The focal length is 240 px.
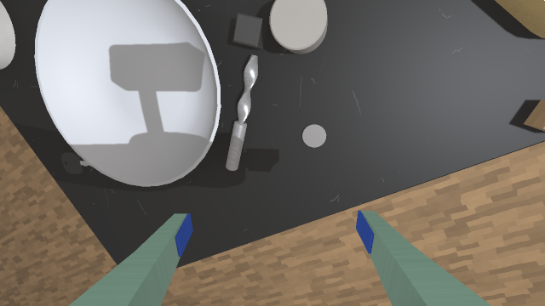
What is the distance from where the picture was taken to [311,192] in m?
0.25

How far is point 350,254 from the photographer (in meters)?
1.31

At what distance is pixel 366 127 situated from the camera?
0.22 metres

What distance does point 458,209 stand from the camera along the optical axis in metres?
1.12

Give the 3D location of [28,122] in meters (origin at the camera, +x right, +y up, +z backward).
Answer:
(-0.302, 0.037, -0.301)

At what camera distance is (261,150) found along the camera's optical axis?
0.25 m

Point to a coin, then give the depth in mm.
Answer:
(314, 135), 227 mm

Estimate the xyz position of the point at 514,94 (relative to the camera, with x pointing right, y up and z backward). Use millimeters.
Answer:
(187, 45, -187)

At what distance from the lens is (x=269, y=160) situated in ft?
0.81

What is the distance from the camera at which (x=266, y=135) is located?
240 millimetres

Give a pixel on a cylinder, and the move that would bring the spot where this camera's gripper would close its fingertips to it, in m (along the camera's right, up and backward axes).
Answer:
(299, 24), offset (0.018, 0.127, -0.048)

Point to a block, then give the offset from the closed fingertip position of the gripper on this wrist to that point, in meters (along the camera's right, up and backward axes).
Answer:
(250, 31), offset (-0.018, 0.132, -0.069)

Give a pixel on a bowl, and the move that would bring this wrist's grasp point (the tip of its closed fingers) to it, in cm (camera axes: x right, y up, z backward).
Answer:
(129, 86), offset (-14.8, 10.4, -12.6)

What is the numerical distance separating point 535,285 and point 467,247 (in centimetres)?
35.0

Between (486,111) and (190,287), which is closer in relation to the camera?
(486,111)

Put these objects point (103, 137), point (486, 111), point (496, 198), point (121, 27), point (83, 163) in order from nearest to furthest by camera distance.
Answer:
point (486, 111) → point (121, 27) → point (103, 137) → point (83, 163) → point (496, 198)

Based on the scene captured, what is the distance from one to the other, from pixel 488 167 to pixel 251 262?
4.206 feet

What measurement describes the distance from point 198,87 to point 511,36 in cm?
25.2

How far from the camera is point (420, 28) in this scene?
0.615ft

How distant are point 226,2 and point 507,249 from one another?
5.120 ft

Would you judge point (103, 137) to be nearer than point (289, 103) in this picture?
No
